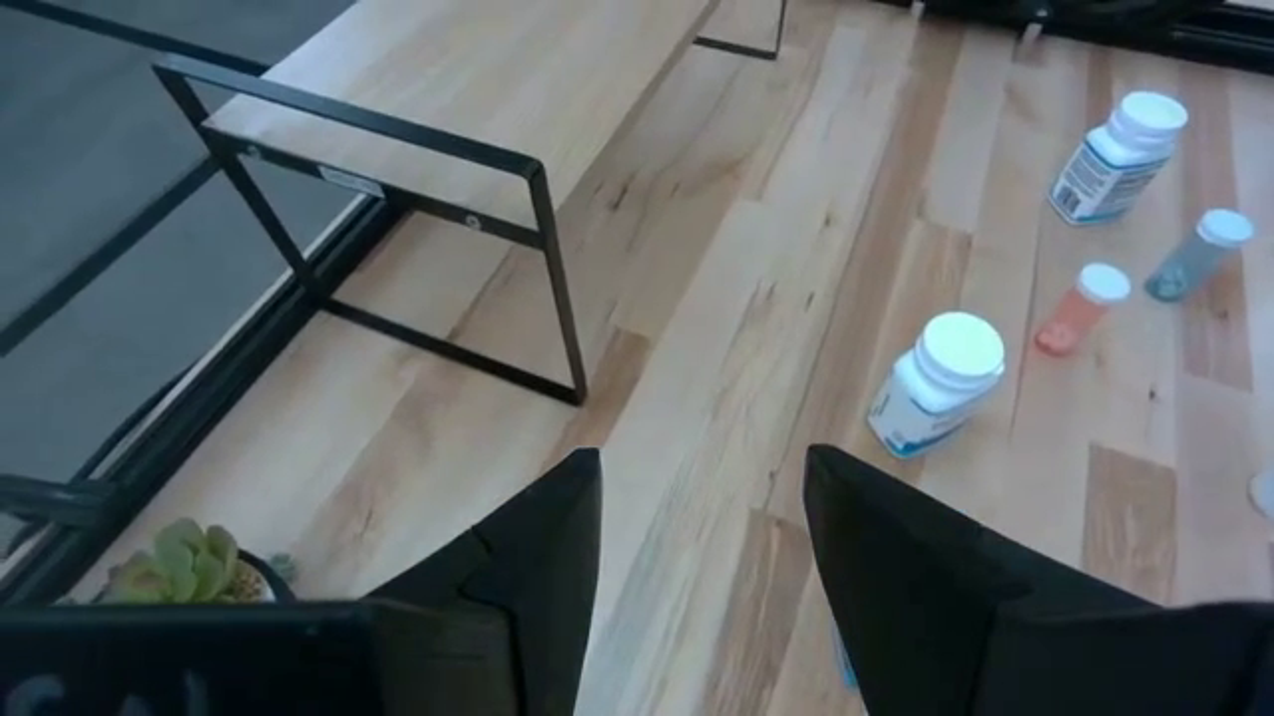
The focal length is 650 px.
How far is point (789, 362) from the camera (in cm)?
41.3
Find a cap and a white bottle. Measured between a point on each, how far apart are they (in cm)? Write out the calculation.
Cap: pixel (1103, 285), depth ≈ 36.4 cm
White bottle: pixel (948, 370), depth ≈ 31.1 cm
Difference across the image ≈ 12.4 cm
Depth difference = 36.4 - 31.1 = 5.3 cm
Distance = √(difference across the image² + depth difference²) = √(12.4² + 5.3²) = 13.5 cm
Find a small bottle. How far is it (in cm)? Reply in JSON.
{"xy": [1223, 229], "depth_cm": 38.6}
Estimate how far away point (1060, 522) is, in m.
0.352
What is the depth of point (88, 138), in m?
2.001
